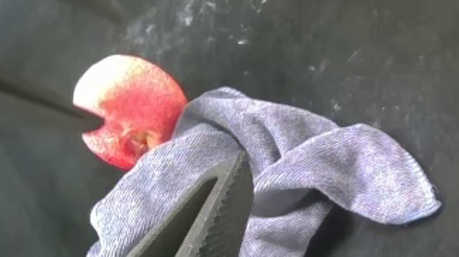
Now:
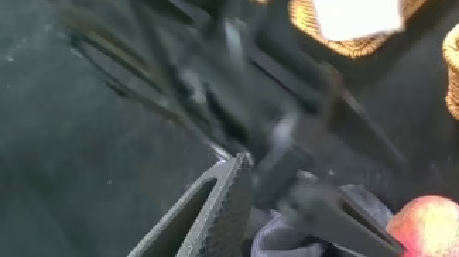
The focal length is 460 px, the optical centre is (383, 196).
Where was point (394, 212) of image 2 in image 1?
[419, 160]
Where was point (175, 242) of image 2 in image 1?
on the gripper
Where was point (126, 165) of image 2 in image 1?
hidden
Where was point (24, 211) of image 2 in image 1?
out of view
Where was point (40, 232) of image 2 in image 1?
[12, 193]
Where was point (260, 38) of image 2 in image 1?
out of view
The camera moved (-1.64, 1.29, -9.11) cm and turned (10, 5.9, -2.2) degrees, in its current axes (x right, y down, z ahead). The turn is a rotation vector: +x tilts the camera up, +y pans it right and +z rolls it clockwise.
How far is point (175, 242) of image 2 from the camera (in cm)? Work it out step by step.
Same point in image 1: it moves with the camera, so can't triangulate
Depth by eye ≈ 9.6 cm
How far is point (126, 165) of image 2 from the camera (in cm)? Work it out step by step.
Same point in image 1: hidden, so can't triangulate
Depth by eye ≈ 43.3 cm
